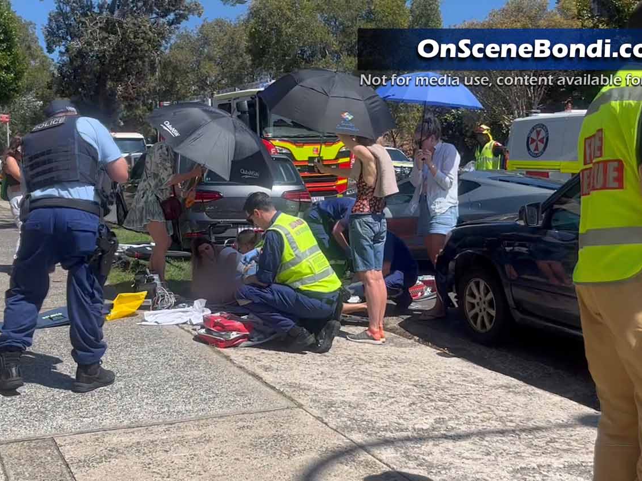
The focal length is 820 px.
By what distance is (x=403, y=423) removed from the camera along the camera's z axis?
15.1 ft

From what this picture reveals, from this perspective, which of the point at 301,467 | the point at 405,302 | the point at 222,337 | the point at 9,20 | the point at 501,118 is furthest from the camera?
the point at 501,118

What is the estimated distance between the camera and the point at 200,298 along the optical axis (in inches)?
297

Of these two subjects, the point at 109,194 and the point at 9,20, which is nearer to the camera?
the point at 109,194

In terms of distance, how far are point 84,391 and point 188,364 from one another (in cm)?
84

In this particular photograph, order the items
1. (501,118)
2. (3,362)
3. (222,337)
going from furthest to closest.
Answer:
(501,118) > (222,337) > (3,362)

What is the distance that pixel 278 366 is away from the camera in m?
5.66

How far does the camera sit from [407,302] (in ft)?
25.6

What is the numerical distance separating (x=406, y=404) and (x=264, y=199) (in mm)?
1949

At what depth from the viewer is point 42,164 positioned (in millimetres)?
4661

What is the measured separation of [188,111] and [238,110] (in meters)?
12.1

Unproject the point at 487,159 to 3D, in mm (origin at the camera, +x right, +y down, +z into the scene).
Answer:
(3011, -1460, 14932)

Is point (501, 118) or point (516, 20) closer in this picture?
point (501, 118)

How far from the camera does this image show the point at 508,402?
202 inches

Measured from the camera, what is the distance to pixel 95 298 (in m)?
4.76

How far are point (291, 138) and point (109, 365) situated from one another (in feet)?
42.6

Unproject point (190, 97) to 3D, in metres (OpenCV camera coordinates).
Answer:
(-7.19, -7.90, 45.16)

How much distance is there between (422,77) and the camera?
10.8m

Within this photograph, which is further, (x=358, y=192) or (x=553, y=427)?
(x=358, y=192)

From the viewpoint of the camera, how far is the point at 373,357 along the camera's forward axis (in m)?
6.07

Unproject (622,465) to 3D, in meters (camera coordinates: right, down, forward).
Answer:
(1.04, 0.78, 2.87)

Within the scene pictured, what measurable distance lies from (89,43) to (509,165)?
21.6m

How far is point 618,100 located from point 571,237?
10.4ft
